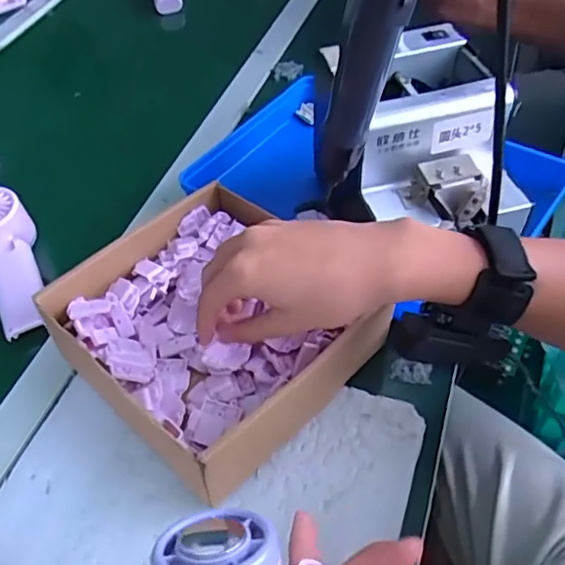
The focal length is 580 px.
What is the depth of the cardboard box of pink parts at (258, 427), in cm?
44.9
